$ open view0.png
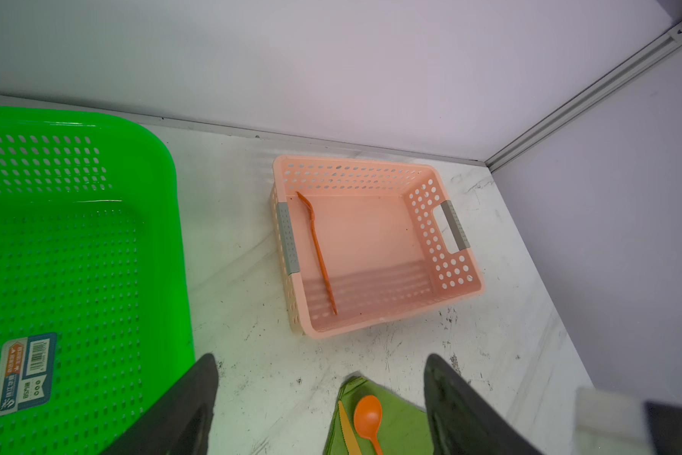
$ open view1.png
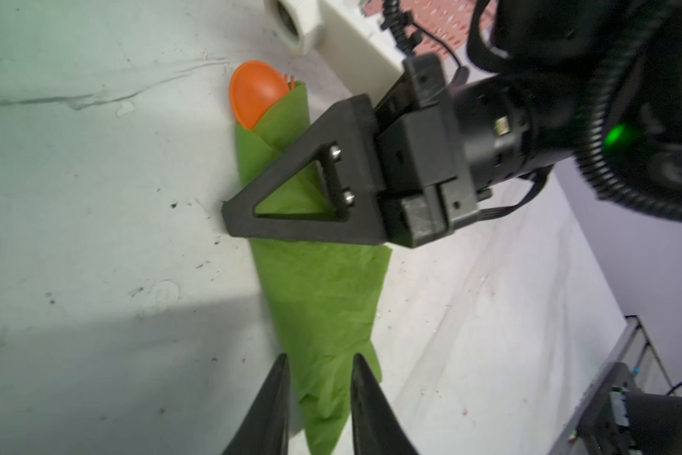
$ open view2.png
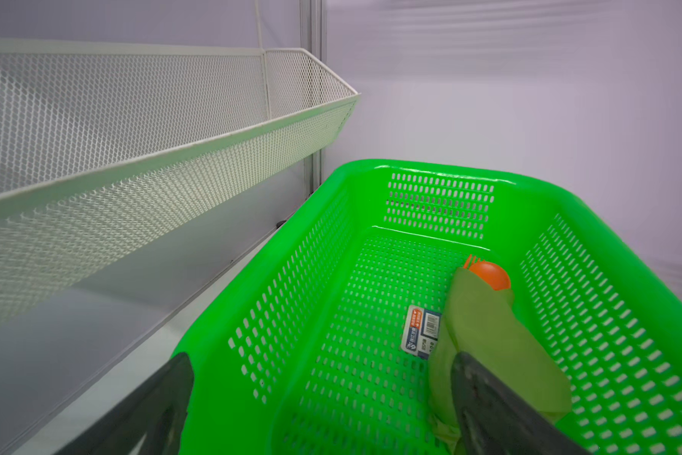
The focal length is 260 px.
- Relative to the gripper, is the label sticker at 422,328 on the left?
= no
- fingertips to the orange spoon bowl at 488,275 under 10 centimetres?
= no
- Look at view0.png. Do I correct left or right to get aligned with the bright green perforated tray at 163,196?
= left
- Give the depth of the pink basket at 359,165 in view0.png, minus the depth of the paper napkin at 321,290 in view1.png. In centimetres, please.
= 24.2
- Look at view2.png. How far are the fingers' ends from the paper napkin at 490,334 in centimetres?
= 18.6
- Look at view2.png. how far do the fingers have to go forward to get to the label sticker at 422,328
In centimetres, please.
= 12.2
